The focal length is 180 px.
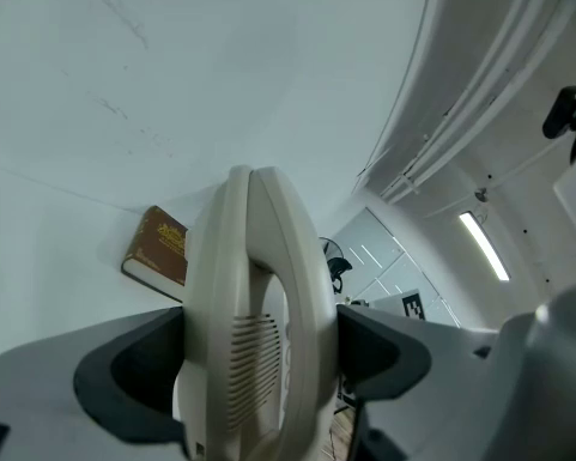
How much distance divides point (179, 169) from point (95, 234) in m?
0.244

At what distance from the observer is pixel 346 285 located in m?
3.305

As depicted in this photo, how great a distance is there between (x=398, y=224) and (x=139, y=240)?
12.748 ft

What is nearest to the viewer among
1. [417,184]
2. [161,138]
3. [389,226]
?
[161,138]

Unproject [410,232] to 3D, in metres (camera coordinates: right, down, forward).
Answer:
(2.370, 0.071, 3.272)

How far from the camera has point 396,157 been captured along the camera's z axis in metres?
3.023

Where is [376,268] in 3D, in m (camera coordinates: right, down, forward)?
(1.657, 0.719, 3.277)

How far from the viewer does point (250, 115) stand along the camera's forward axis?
1.335 feet

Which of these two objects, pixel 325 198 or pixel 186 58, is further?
pixel 325 198

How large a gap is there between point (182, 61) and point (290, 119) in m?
0.379

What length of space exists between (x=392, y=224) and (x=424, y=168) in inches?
58.18

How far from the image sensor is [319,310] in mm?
90

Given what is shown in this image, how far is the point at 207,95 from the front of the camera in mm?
286

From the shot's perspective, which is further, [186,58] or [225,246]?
[186,58]

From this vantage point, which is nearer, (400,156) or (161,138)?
(161,138)

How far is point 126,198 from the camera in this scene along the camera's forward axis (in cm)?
32.2

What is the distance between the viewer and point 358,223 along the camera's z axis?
134.63 inches

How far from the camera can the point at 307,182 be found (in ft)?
3.608

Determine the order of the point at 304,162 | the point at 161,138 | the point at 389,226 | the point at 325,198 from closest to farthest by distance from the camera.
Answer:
the point at 161,138 → the point at 304,162 → the point at 325,198 → the point at 389,226

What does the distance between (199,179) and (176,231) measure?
0.163m

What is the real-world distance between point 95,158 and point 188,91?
22.2 cm

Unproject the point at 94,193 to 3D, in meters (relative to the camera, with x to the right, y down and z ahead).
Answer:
(-0.403, -0.073, 0.247)

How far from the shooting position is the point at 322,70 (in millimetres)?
427
